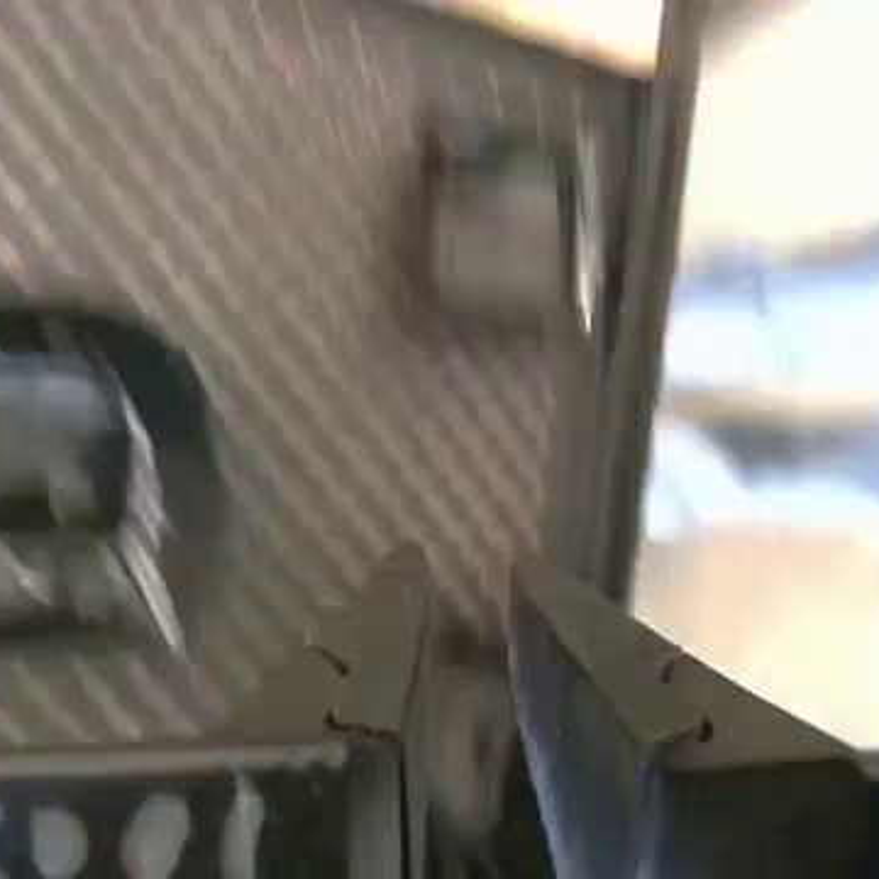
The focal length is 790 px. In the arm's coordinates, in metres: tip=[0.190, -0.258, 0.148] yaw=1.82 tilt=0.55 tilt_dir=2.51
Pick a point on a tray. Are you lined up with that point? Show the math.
Tray: at (279, 365)
Going straight down, the gripper lands at: (241, 507)
Error right in the image: about 0.012 m
Error up in the image: about 0.043 m
Image right, in the arm's axes = (cos(yaw), sin(yaw)) = (cos(1.82), sin(1.82)) = (-0.247, 0.969)
Image up, in the arm's axes = (-sin(yaw), cos(yaw)) = (-0.969, -0.247)
Move = error right * image right + error up * image up = 0.012 * (-0.247, 0.969) + 0.043 * (-0.969, -0.247) = (-0.045, 0.001) m
New position = tip + move = (0.190, -0.258) + (-0.045, 0.001) = (0.145, -0.257) m
Length of the move = sqrt((-0.045)^2 + 0.001^2) = 0.045 m
Lined up (within 0.02 m)? 0.045 >= 0.02, so no
